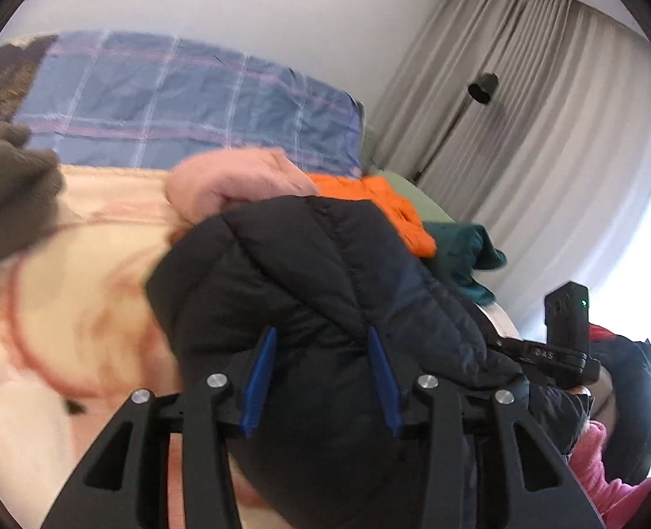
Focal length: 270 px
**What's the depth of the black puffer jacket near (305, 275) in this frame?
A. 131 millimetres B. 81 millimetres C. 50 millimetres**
A

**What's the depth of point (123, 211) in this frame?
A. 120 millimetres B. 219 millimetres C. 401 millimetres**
C

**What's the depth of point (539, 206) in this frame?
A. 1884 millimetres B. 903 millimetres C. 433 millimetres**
B

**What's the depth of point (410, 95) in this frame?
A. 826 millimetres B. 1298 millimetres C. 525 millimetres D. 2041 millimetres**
B

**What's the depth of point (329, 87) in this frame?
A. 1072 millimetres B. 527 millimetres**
A

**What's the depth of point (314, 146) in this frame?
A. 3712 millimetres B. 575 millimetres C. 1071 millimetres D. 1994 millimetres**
C

